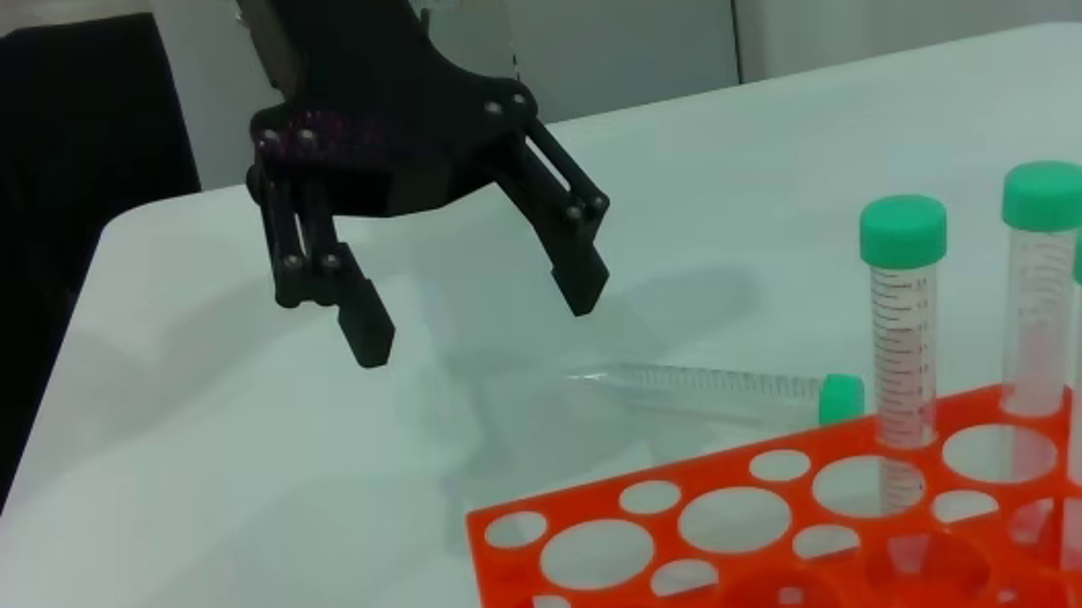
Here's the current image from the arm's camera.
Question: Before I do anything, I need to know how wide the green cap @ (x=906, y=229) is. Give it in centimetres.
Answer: 2.0

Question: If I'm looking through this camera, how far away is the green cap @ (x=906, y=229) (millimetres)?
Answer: 305

